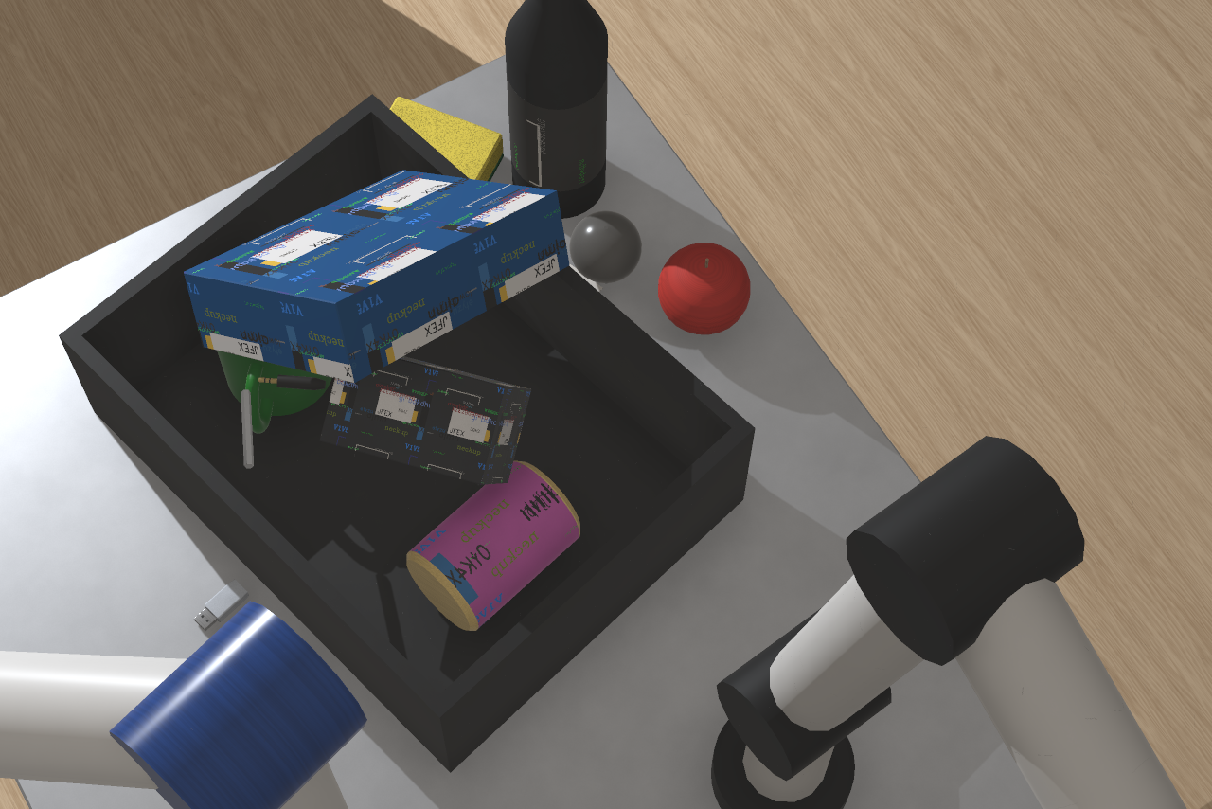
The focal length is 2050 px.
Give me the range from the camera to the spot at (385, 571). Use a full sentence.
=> Seen from the camera, the spot at (385, 571) lies at a depth of 1.5 m.
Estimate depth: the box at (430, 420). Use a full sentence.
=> Relative to the camera, the box at (430, 420) sits at a depth of 1.4 m.
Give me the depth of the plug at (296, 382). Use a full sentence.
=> The distance from the camera to the plug at (296, 382) is 1.5 m.
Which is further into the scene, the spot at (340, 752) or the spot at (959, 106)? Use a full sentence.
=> Of the spot at (340, 752) and the spot at (959, 106), the more distant from the viewpoint is the spot at (959, 106).
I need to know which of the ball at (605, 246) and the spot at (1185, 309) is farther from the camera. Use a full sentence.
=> Of the two, the ball at (605, 246) and the spot at (1185, 309), the farther is the spot at (1185, 309).
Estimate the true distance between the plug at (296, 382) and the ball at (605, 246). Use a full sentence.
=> Measured in 3D, the distance from the plug at (296, 382) to the ball at (605, 246) is 0.3 m.
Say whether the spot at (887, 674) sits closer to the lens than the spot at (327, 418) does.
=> Yes
